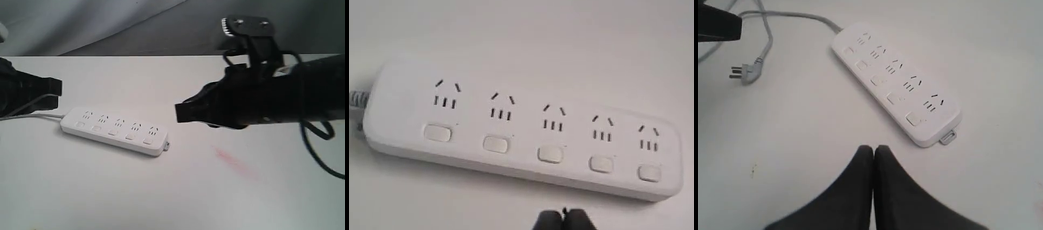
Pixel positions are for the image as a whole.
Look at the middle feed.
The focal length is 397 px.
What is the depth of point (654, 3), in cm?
40.8
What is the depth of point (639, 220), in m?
0.33
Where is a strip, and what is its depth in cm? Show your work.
Pixel: (523, 130)
Endpoints: (367, 100), (682, 158)
Apparent size = sqrt((682 - 367)^2 + (158 - 100)^2) = 320 px
Real size: about 23.8 cm
Distance from the camera = focal length * real size / apparent size = 397 * 23.8 / 320 = 29.5 cm
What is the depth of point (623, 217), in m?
0.32
